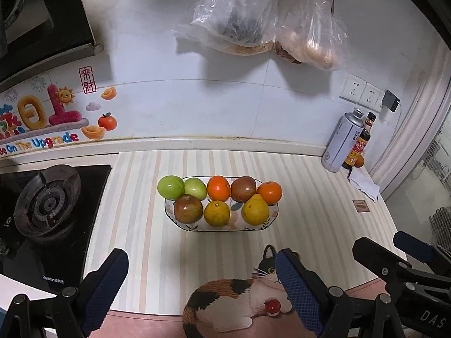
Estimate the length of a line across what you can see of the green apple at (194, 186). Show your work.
Real span ≈ 5.6 cm
Opposite edges: (185, 182), (206, 192)
Apparent span = √((206 - 185)² + (192 - 182)²) = 23 px
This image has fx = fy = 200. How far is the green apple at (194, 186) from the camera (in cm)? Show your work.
Depth = focal length · real span / apparent span = 200 · 5.6 / 23 = 48.7 cm
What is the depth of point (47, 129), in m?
0.499
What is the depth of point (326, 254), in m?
0.418
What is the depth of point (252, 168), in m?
0.586
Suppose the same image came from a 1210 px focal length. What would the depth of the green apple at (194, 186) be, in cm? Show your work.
Depth = focal length · real span / apparent span = 1210 · 5.6 / 23 = 294.6 cm
